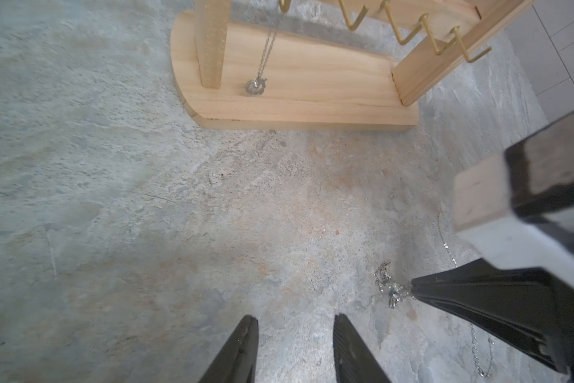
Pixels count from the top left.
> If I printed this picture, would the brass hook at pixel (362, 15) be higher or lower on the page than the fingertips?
higher
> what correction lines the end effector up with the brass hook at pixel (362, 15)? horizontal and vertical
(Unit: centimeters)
4.2 cm right, 12.3 cm up
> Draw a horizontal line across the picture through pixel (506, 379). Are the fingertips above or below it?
above
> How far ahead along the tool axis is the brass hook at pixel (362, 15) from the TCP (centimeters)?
10.9 cm
